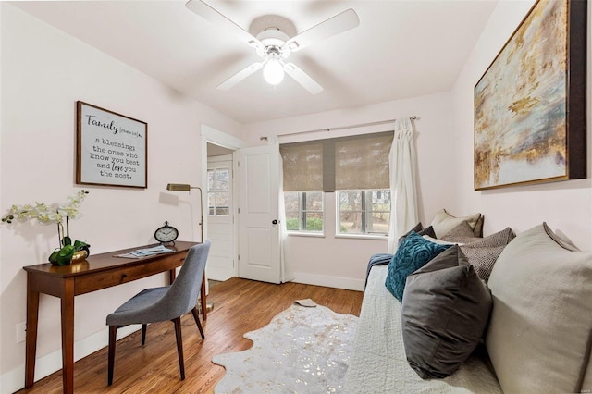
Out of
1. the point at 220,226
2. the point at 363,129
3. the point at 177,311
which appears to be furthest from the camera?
the point at 220,226

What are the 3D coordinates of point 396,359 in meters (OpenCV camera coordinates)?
(0.41, 0.66, 0.96)

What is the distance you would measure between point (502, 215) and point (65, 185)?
308 cm

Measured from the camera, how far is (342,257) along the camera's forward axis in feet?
10.8

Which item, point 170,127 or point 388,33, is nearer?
point 388,33

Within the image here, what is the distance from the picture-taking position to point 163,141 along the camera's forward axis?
2.55 m

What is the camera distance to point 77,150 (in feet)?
6.07

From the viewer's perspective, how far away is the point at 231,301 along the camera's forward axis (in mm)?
2875

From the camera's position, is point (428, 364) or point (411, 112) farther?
point (411, 112)

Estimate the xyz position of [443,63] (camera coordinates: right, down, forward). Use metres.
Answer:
(1.38, -1.25, 2.20)

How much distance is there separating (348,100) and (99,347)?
140 inches

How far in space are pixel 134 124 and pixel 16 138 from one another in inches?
32.0

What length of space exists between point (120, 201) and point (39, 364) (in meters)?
1.24

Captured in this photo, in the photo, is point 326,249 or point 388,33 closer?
point 388,33

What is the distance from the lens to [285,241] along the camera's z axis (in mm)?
3555

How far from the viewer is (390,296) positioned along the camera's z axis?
154 centimetres

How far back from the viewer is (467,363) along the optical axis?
2.93 ft

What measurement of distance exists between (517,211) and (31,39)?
3.28m

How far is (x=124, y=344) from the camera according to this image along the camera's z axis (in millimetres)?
2021

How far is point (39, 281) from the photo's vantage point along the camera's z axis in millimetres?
1531

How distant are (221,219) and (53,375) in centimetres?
256

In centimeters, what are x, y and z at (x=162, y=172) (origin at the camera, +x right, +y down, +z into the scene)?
(-144, -26, 253)

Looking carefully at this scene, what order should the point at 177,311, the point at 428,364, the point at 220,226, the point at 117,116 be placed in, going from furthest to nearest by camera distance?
the point at 220,226
the point at 117,116
the point at 177,311
the point at 428,364
